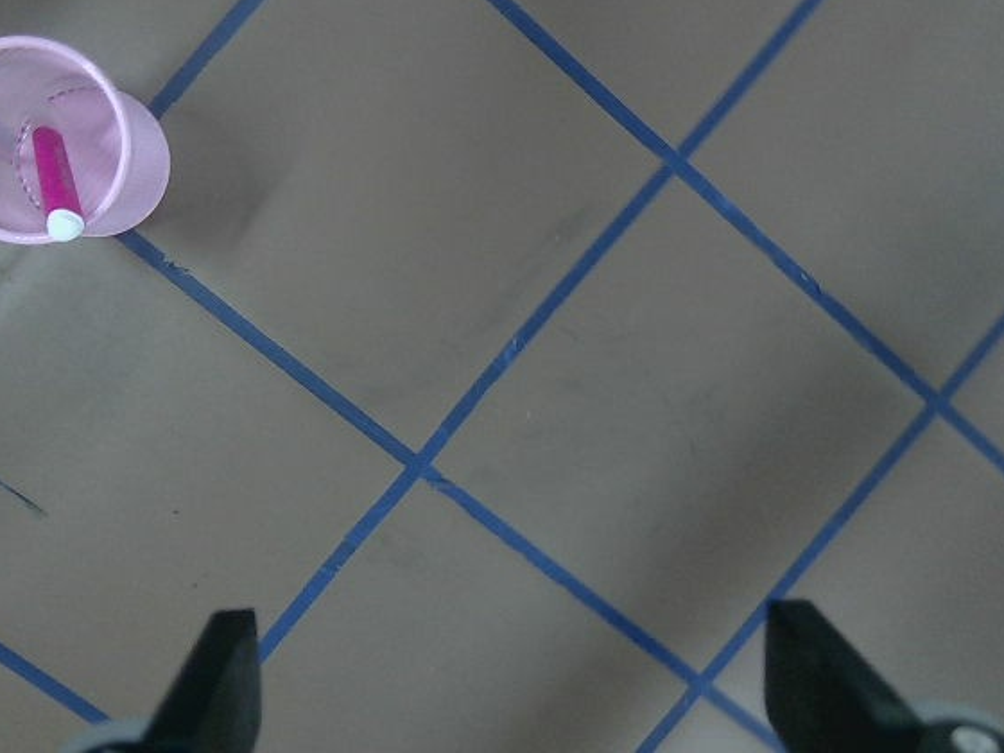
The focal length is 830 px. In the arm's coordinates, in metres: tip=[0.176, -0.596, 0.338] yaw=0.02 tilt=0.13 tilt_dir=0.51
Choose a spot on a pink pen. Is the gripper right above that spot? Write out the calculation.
Pink pen: at (56, 183)
Going straight down, the gripper lands at: (400, 393)
Error right in the image: about -0.160 m
Error up in the image: about 0.114 m
Image right, in the arm's axes = (cos(yaw), sin(yaw)) = (cos(0.02), sin(0.02)) = (1.000, 0.020)
Image up, in the arm's axes = (-sin(yaw), cos(yaw)) = (-0.020, 1.000)
Move = error right * image right + error up * image up = -0.160 * (1.000, 0.020) + 0.114 * (-0.020, 1.000) = (-0.162, 0.111) m
Goal = tip + move = (0.176, -0.596) + (-0.162, 0.111) = (0.014, -0.485) m
Distance to move = sqrt((-0.162)^2 + 0.111^2) = 0.196 m
Lined up (within 0.02 m)? 0.196 >= 0.02, so no
